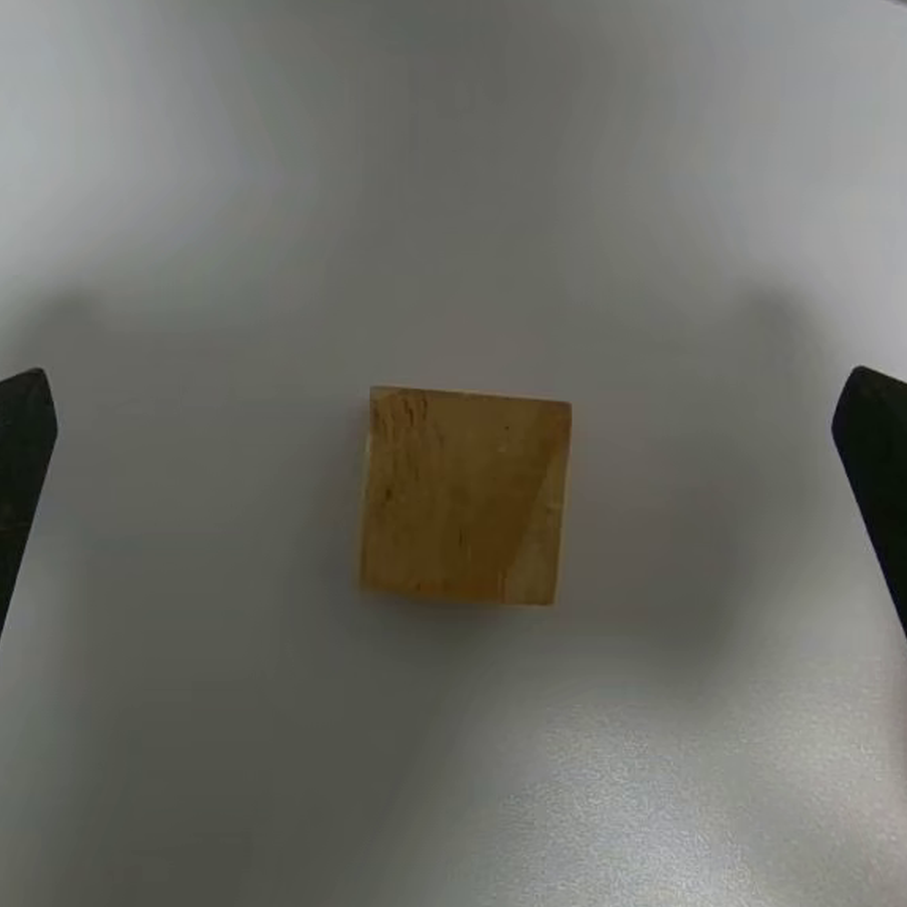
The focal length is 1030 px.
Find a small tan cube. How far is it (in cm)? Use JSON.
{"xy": [466, 452], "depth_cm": 12.9}
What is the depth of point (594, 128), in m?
0.154
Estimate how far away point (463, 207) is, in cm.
15.6
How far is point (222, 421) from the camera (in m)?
0.158
